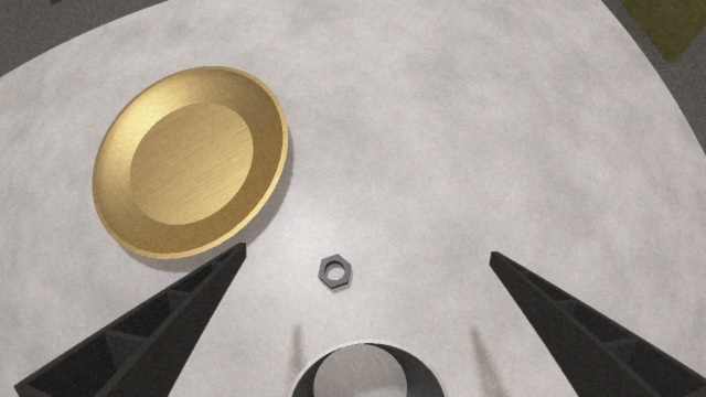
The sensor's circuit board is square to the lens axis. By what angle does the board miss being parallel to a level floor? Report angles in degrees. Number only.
22

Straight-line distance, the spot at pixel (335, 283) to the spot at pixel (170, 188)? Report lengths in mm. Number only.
145

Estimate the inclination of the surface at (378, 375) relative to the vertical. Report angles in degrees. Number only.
90

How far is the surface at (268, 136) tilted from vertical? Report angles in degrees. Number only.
61

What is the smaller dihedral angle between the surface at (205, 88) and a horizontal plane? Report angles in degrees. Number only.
28

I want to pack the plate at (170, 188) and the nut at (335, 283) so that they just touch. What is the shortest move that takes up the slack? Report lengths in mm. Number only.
51

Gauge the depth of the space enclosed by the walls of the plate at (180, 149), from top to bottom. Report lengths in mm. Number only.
15

